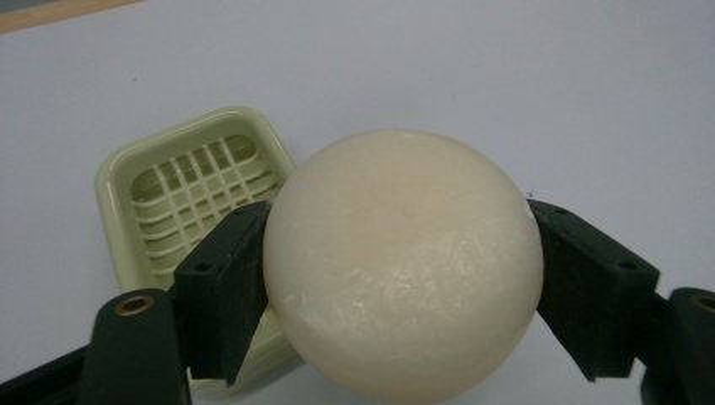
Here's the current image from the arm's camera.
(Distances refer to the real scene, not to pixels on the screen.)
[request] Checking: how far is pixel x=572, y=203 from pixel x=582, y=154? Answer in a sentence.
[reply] The distance is about 1.5 inches.
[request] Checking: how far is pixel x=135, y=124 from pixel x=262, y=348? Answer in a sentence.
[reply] The distance is about 6.7 inches.
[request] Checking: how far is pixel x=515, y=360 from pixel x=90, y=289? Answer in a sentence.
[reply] The distance is about 7.8 inches.
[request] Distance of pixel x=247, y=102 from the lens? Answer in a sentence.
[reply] I'd estimate 9.2 inches.
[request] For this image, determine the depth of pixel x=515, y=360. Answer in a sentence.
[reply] The depth is 6.2 inches.
